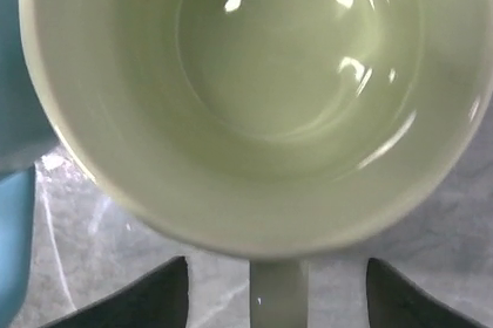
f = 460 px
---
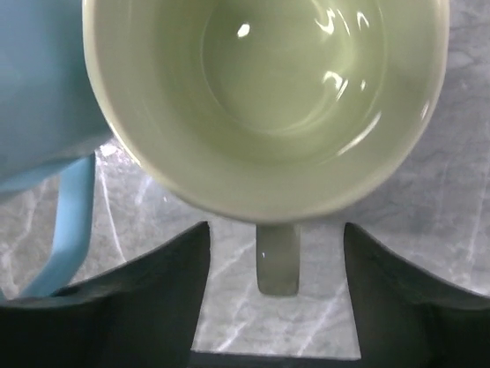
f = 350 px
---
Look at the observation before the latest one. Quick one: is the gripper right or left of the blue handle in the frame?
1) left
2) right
2) right
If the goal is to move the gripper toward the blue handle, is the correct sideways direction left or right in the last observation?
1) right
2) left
2) left
